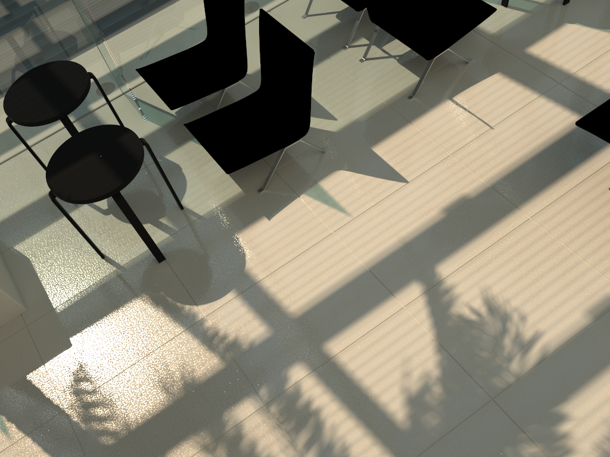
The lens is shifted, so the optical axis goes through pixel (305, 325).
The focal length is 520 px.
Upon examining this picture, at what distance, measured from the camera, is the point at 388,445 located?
122 inches

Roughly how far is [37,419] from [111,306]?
93cm

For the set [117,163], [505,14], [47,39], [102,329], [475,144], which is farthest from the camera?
[505,14]

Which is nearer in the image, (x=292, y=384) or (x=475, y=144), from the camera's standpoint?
(x=292, y=384)

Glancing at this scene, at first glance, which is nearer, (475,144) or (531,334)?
(531,334)

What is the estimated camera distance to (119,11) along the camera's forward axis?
4464 mm

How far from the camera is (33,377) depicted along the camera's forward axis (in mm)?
3697

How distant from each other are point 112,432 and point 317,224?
207cm

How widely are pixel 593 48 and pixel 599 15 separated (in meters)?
0.43

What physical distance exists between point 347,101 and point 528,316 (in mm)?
2446

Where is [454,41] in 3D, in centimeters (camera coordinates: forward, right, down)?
(419, 120, -229)

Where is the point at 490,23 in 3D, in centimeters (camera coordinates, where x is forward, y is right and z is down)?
(466, 167, -271)

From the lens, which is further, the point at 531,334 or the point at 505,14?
the point at 505,14

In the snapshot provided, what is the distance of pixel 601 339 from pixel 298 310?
75.8 inches

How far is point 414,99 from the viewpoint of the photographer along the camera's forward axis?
4.37m

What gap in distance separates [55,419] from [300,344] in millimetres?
1738

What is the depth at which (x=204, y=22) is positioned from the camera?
496 cm

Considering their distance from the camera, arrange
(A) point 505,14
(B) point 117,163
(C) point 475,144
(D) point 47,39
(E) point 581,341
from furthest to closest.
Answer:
(A) point 505,14 → (D) point 47,39 → (C) point 475,144 → (B) point 117,163 → (E) point 581,341

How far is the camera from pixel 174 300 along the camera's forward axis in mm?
3812

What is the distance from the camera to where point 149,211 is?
13.9 ft

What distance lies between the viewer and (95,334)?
3.78 m

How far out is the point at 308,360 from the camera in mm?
3430

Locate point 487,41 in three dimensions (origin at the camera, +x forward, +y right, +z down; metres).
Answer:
(4.56, 1.60, -2.49)
